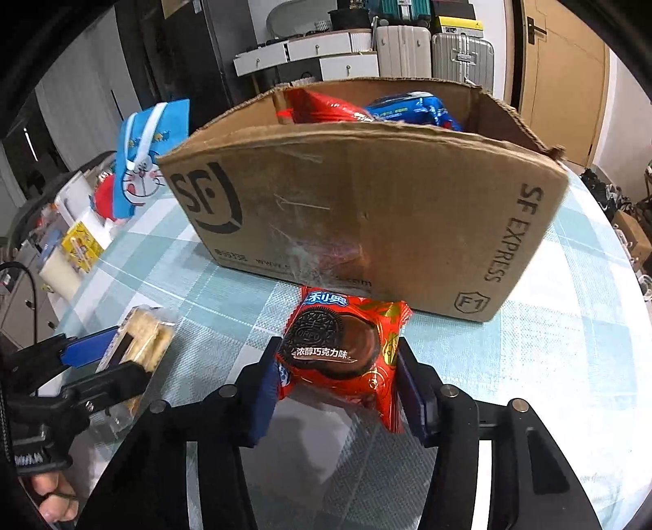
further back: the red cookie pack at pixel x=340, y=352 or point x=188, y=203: Point x=188, y=203
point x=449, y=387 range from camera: 7.7cm
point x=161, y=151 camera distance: 40.1cm
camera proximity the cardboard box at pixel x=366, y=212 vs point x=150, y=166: The cardboard box at pixel x=366, y=212
